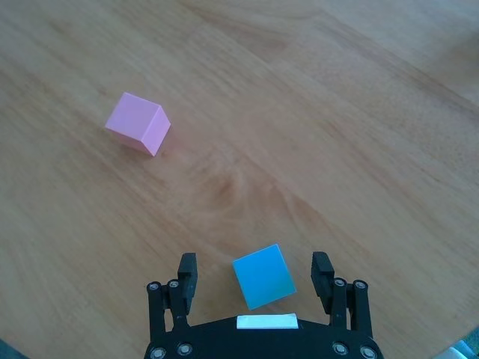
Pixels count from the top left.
In this image, is the pink block at (138, 123) narrower than 1.7 cm? Reply YES or NO.
NO
From where this photo was taken, how far away is the pink block at (138, 123) in centimetres?
20.4
Looking at this photo, what's the depth of the light blue block at (263, 276) in centimetres?
17.5
